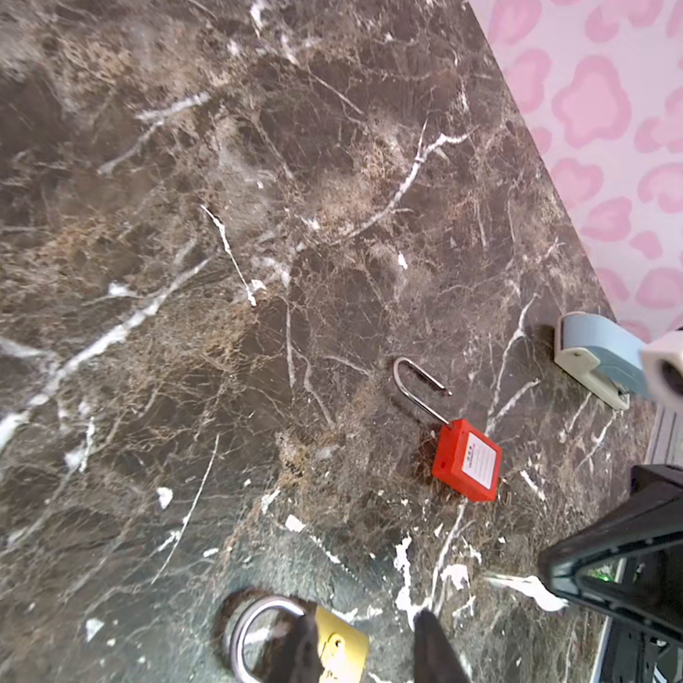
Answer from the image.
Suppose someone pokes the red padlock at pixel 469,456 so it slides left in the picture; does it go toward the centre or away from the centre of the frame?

Toward the centre

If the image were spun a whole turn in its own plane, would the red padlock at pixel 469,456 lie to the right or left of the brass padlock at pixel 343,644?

Right

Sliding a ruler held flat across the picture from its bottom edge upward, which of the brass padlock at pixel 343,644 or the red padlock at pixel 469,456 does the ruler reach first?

The brass padlock

